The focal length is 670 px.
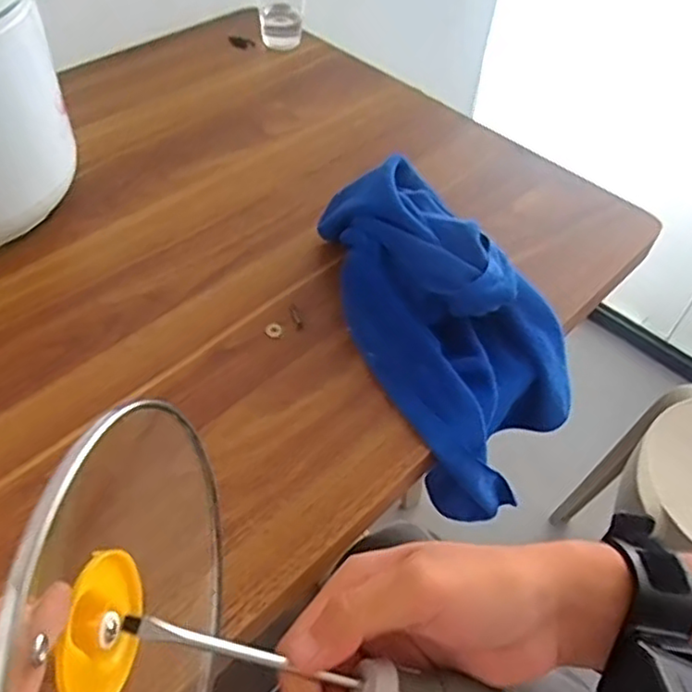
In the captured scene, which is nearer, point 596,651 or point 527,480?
point 596,651

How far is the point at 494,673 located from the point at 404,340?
0.239 meters

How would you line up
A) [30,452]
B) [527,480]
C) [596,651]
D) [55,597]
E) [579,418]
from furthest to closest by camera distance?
[579,418] → [527,480] → [30,452] → [596,651] → [55,597]

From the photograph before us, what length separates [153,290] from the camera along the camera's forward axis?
0.540 meters

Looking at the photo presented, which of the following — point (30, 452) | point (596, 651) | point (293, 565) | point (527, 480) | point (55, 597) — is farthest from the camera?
point (527, 480)

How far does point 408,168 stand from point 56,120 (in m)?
0.292

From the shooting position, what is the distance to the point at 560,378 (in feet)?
1.716

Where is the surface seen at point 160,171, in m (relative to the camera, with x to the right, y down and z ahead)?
(-0.182, -0.171, 0.655)

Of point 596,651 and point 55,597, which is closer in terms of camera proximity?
point 55,597

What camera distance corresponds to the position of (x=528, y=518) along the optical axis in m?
1.208

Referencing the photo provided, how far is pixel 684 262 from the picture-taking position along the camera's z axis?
151.4 centimetres

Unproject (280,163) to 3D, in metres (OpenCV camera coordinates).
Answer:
(-0.066, -0.184, 0.670)

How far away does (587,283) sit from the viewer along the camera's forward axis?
0.675 meters

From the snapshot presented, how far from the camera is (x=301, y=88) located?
77.6 centimetres

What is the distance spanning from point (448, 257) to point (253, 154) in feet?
0.972

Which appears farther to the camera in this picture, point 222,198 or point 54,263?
point 222,198

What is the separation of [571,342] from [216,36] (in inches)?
39.66

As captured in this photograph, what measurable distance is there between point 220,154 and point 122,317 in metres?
0.240

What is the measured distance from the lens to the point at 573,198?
2.173 feet

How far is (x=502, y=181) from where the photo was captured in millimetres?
688

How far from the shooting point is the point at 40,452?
0.441m

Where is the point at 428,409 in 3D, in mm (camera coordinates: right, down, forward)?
(58, 44, 467)

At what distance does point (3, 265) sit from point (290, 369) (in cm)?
25.8
